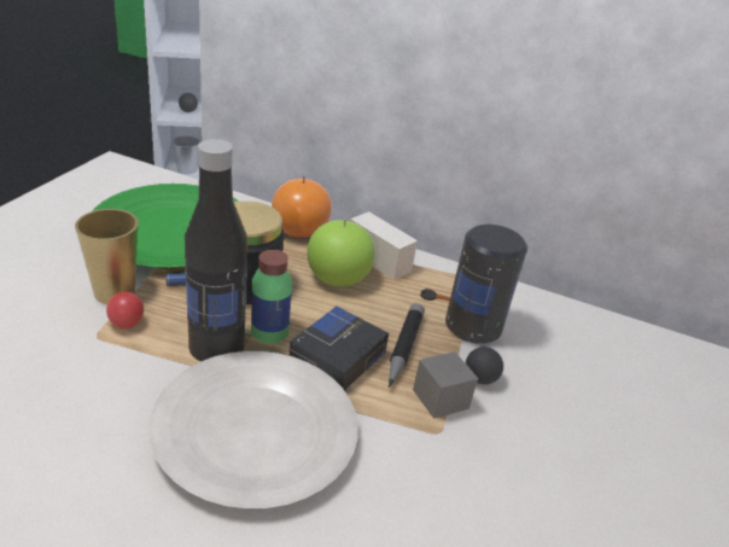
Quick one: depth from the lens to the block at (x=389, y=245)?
~33.2 inches
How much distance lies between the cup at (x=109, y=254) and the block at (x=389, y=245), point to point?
~13.1 inches
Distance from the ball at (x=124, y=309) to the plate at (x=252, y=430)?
~7.8 inches
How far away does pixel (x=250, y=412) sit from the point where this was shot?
~25.1 inches
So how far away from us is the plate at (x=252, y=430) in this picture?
~24.4 inches
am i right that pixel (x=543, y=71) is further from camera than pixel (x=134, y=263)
Yes
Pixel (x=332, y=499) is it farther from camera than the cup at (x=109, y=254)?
No
